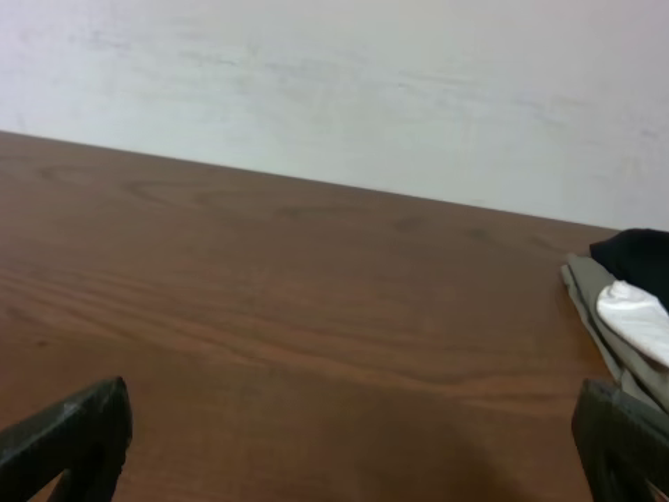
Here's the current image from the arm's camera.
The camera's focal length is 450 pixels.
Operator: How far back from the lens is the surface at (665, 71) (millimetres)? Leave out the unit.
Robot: 494
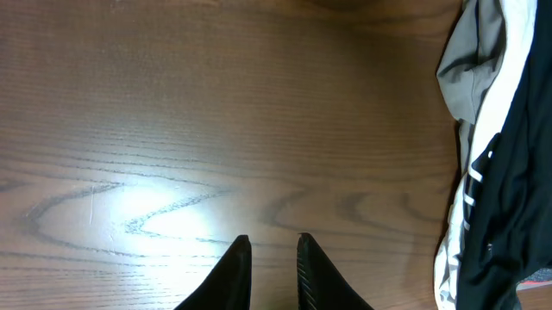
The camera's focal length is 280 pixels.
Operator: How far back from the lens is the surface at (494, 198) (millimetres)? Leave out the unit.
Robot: 327
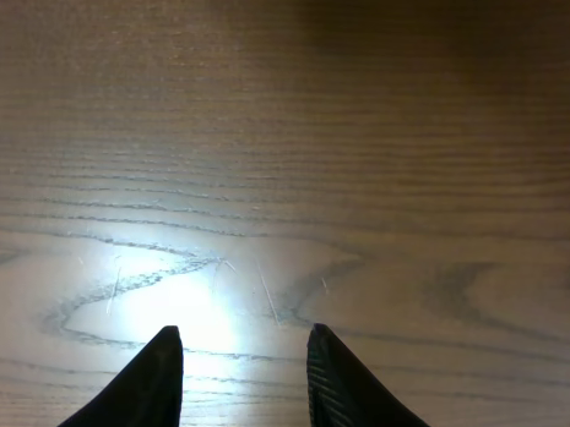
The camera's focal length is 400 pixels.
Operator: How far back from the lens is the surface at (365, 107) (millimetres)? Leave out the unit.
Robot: 213
